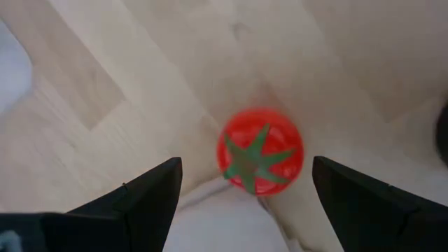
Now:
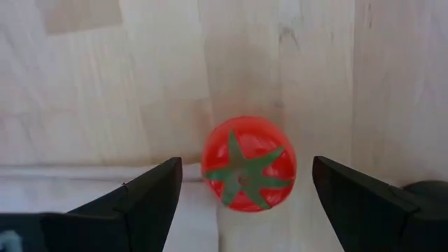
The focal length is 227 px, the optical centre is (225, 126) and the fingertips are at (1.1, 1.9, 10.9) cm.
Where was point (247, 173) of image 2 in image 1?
[253, 161]
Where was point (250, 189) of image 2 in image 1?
[263, 173]
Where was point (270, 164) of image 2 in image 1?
[270, 145]
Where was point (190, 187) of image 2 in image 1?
[228, 194]
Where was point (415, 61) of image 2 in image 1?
out of view
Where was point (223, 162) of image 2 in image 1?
[230, 160]
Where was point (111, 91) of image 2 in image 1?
[142, 147]
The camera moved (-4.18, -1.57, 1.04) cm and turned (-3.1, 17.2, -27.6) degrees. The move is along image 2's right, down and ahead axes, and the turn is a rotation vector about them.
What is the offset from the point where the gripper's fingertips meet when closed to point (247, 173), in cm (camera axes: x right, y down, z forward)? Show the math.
Match in image 1: (253, 161)
Lens distortion: small
Without the rotation = (253, 161) rotated by (3.1, -17.2, 27.6) degrees = (170, 142)
Shift in x = 170 − 247 = -77 px
Pixels from centre = 170 − 225 = -55 px
Depth = (focal length × move right − pixels from centre × move ahead) ÷ shift = (227 × (-4.18) − (-55) × 1.04) ÷ (-77) = (-948.86 − (-57.2)) ÷ (-77) = -891.66 ÷ (-77) = 11.6 cm
Right of the camera = (x − centre x) × depth ÷ focal length = (247 − 225) × 11.6 ÷ 227 = 1.1 cm
Down from the camera = (y − centre y) × depth ÷ focal length = (173 − 126) × 11.6 ÷ 227 = 2.4 cm
Offset = (right, down, depth) − fingertips = (1.1, 2.4, 11.6) − (1.1, 1.9, 10.9) = (0.0, 0.5, 0.7) cm
Between the fingers? yes
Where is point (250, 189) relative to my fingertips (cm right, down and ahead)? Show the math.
Match in image 1: (263, 173)
Lens distortion: small
Without the rotation = (263, 173) rotated by (3.1, -17.2, 27.6) degrees = (174, 157)
Shift in x = 174 − 250 = -76 px
Pixels from centre = 174 − 225 = -51 px
Depth = (focal length × move right − pixels from centre × move ahead) ÷ shift = (227 × (-4.18) − (-51) × 1.04) ÷ (-76) = (-948.86 − (-53.04)) ÷ (-76) = -895.82 ÷ (-76) = 11.8 cm
Right of the camera = (x − centre x) × depth ÷ focal length = (250 − 225) × 11.8 ÷ 227 = 1.3 cm
Down from the camera = (y − centre y) × depth ÷ focal length = (189 − 126) × 11.8 ÷ 227 = 3.3 cm
Offset = (right, down, depth) − fingertips = (1.3, 3.3, 11.8) − (1.1, 1.9, 10.9) = (0.2, 1.4, 0.9) cm
Between the fingers? maybe
